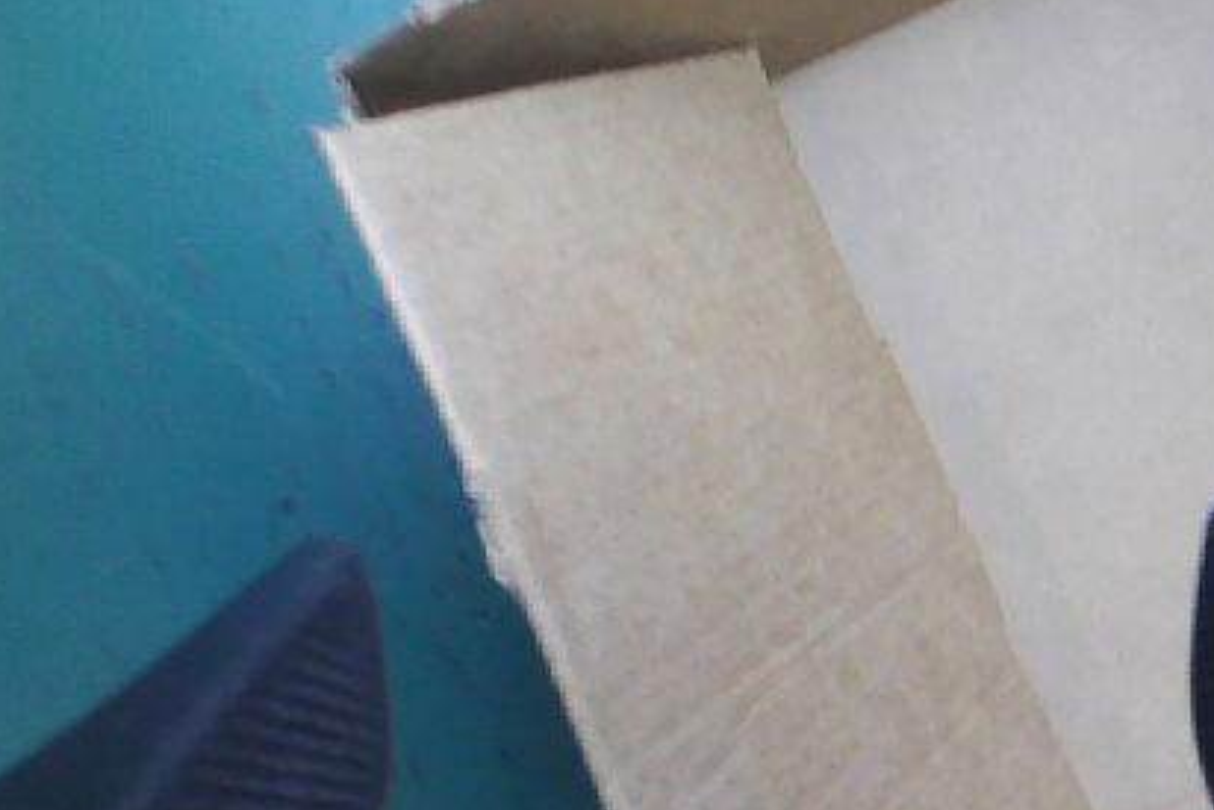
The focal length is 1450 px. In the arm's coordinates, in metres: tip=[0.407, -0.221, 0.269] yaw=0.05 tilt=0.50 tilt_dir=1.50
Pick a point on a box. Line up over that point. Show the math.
Box: pixel (1035, 151)
Where the gripper would land: (727, 522)
Offset right in the image ≈ 0.067 m
Offset up in the image ≈ 0.077 m
Image right, in the arm's axes = (cos(yaw), sin(yaw)) = (cos(0.05), sin(0.05)) = (0.999, 0.050)
Image up, in the arm's axes = (-sin(yaw), cos(yaw)) = (-0.050, 0.999)
Move = offset right * image right + offset up * image up = 0.067 * (0.999, 0.050) + 0.077 * (-0.050, 0.999) = (0.063, 0.080) m
Target = tip + move = (0.407, -0.221) + (0.063, 0.080) = (0.470, -0.141) m
Distance to move = sqrt(0.063^2 + 0.080^2) = 0.102 m
Already lined up (within 0.02 m)? 0.102 >= 0.02, so no
